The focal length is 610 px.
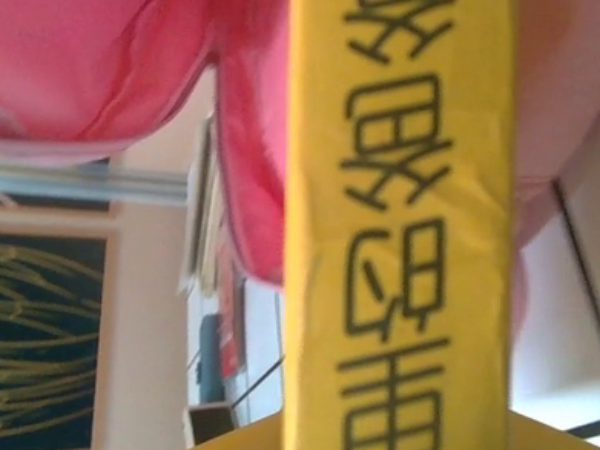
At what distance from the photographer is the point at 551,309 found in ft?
0.608

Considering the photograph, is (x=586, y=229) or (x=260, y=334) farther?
(x=260, y=334)

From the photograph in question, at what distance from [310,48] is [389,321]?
23mm

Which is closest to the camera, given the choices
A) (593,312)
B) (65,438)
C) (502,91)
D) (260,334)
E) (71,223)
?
(502,91)

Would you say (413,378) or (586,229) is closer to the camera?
(413,378)

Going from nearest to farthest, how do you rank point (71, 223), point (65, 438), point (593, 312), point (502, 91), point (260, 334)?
point (502, 91), point (593, 312), point (260, 334), point (65, 438), point (71, 223)

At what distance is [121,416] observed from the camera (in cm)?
85.4

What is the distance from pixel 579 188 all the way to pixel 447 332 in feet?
0.489

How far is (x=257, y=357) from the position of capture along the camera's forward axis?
51.2 centimetres

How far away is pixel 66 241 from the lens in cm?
95.3

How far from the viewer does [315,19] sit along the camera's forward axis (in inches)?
1.92

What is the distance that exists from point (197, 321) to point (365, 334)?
76.5 cm

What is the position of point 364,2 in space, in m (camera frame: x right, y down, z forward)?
(0.005, -0.018, 0.048)

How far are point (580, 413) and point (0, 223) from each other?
924 millimetres

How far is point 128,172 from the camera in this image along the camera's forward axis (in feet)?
3.285

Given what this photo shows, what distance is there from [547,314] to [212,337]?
475 mm

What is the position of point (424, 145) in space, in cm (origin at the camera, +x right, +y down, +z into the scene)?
(1.0, -0.7, 4.9)

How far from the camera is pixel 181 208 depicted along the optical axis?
3.382 ft

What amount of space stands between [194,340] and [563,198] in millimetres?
672

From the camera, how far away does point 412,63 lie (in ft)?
0.160

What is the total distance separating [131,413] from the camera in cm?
85.8

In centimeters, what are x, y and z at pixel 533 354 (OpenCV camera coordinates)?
(7.6, 4.2, 19.1)

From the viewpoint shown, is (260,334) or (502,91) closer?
(502,91)
